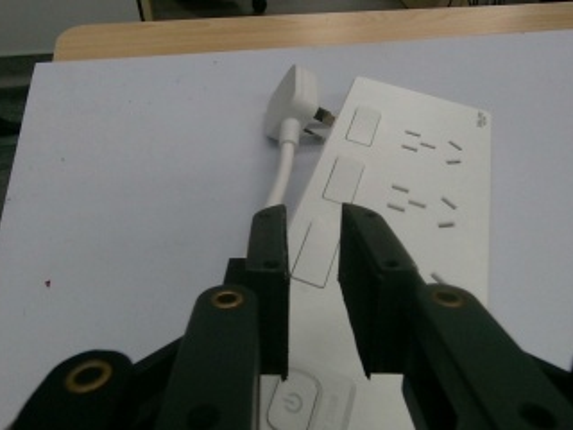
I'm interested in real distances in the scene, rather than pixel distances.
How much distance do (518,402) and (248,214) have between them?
16.0 centimetres

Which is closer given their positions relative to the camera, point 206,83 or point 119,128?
point 119,128

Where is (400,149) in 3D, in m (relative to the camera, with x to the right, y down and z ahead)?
(0.060, -0.034, 0.206)

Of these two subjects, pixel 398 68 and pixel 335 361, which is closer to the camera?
pixel 335 361

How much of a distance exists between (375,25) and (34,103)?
0.989 feet

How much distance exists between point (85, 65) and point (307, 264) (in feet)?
0.727

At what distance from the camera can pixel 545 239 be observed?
210mm

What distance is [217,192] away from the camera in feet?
0.678

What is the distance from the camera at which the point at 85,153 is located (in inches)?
8.43

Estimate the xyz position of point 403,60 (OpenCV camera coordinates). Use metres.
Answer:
(0.093, -0.123, 0.309)

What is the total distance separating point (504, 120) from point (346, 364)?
0.222m

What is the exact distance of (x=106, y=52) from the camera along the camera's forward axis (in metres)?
0.308

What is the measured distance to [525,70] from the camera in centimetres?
31.6

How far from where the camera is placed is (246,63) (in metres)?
0.284

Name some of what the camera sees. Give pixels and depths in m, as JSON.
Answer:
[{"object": "power strip", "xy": [423, 224], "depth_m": 0.176}]

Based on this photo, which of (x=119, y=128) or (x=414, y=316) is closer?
(x=414, y=316)

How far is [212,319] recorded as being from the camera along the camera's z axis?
0.212 ft

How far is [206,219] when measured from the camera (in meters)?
0.195
